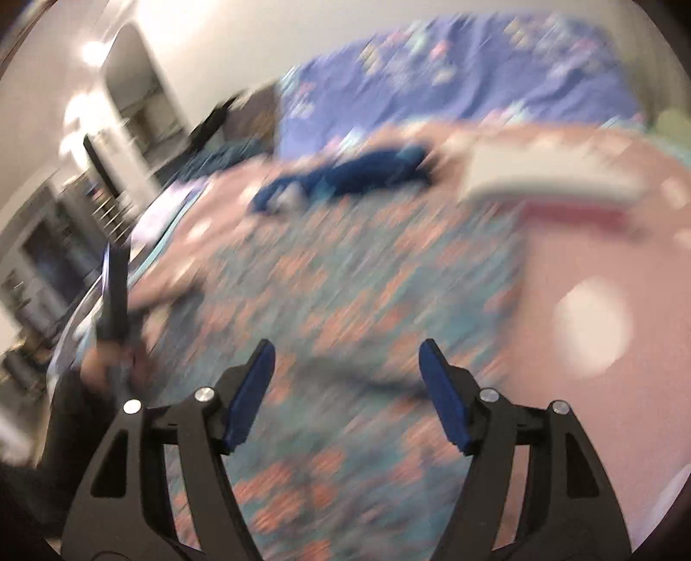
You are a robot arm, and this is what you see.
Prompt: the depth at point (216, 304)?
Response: 319 mm

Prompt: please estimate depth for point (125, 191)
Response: 2253 mm

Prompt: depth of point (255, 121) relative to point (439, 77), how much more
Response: 388 mm

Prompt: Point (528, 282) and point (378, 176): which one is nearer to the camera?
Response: Point (528, 282)

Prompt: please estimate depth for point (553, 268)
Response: 172 mm

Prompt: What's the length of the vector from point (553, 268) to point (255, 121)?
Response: 1313 mm

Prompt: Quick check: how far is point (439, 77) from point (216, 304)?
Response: 944 mm

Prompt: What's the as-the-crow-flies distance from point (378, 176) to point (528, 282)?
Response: 268 mm

